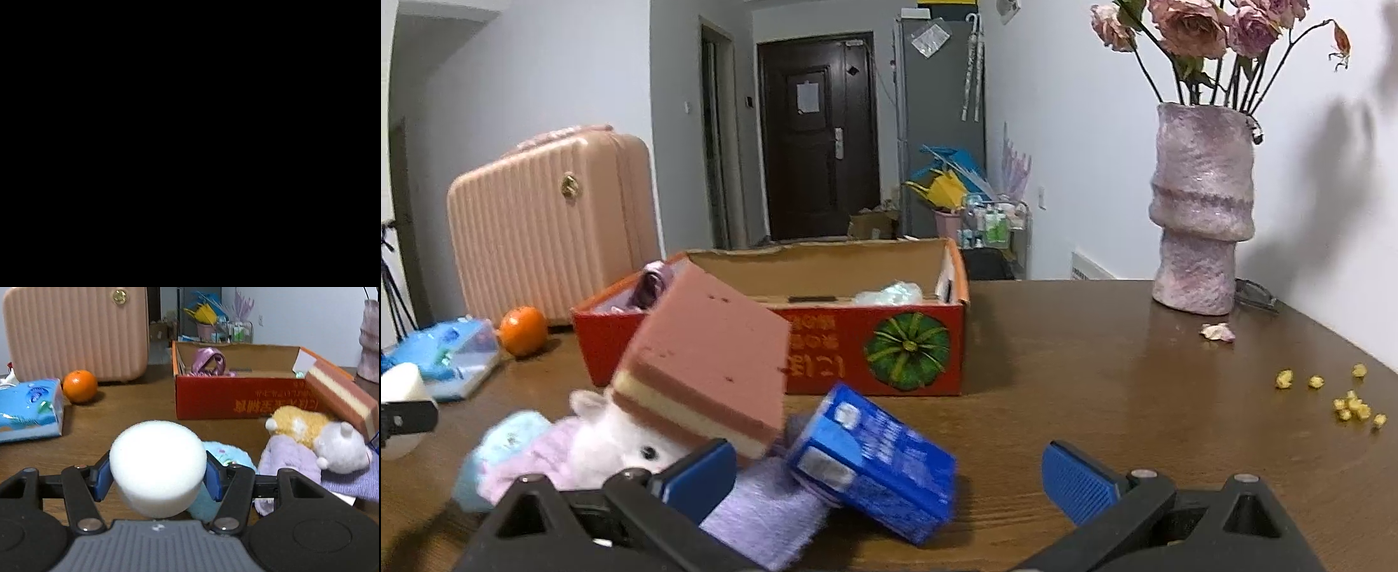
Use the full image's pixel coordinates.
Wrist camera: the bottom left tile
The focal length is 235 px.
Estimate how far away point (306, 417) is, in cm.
23.2
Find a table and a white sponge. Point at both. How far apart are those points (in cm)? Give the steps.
Table: pixel (129, 408), depth ≈ 38.8 cm
White sponge: pixel (157, 461), depth ≈ 11.1 cm
Gap across the image ≈ 5.1 cm
Depth gap = 38.8 - 11.1 = 27.7 cm
Total distance = √(gap across the image² + depth gap²) = √(5.1² + 27.7²) = 28.2 cm
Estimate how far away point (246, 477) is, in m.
0.09
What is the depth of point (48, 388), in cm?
32.8
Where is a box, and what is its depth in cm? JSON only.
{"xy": [223, 398], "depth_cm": 33.0}
